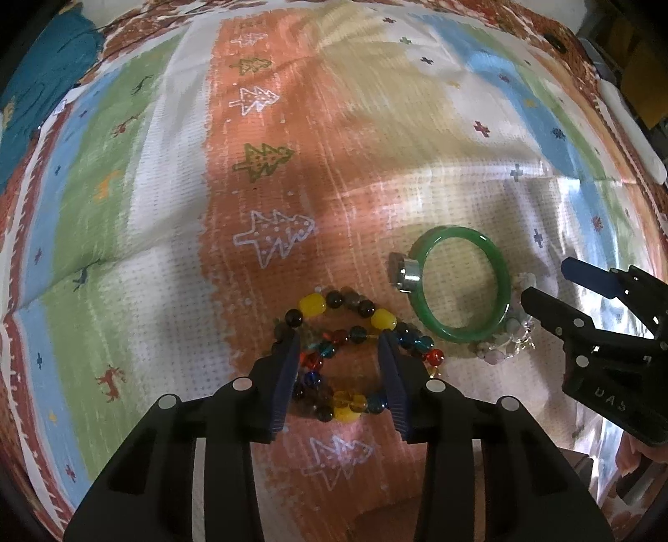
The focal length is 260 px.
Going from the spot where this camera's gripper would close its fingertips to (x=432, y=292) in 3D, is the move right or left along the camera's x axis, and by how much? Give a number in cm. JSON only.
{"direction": "right", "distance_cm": 5.6}

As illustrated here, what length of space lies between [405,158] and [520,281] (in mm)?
117

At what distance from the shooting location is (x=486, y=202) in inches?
6.21

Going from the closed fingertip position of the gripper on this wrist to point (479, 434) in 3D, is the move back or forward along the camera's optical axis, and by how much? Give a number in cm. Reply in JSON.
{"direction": "back", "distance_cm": 7.3}

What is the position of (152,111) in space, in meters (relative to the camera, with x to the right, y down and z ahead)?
(-0.180, -0.158, 0.160)

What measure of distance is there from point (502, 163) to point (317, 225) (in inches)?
6.21

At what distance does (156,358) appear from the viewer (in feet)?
0.379

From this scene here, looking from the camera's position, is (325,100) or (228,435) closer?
(228,435)

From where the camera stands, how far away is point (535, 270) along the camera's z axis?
0.151 meters

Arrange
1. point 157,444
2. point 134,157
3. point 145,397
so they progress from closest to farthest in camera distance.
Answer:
1. point 157,444
2. point 145,397
3. point 134,157

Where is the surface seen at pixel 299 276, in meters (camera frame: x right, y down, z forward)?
(-0.022, 0.001, 0.140)

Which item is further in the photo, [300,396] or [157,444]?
[300,396]

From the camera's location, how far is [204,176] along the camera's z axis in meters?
0.150

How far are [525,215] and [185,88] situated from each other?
0.325 meters

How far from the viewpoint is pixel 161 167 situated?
0.484 ft

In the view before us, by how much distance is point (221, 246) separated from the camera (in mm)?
125

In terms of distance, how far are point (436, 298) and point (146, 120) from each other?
28.8cm

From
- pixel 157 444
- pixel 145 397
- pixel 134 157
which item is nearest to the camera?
pixel 157 444

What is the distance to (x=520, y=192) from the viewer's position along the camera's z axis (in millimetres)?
161

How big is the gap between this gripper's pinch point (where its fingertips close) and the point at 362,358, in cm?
1.8

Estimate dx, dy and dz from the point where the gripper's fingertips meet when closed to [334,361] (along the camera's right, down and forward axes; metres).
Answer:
(-0.002, 0.012, 0.003)

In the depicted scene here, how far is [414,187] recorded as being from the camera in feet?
0.484

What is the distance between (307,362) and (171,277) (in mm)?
90

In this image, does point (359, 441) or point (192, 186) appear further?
point (192, 186)

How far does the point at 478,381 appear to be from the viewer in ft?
0.441

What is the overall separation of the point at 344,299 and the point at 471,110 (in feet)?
0.702

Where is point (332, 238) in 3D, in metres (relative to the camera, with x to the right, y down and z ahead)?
(-0.003, -0.020, 0.139)
